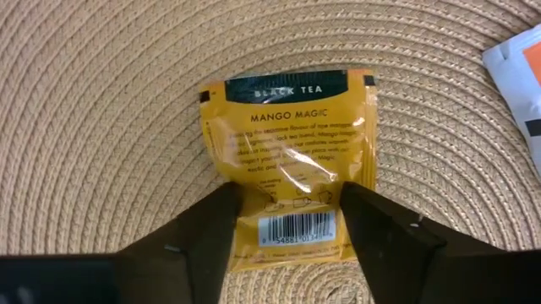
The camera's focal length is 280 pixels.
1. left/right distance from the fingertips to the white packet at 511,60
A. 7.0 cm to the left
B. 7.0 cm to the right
B. 7.0 cm to the right
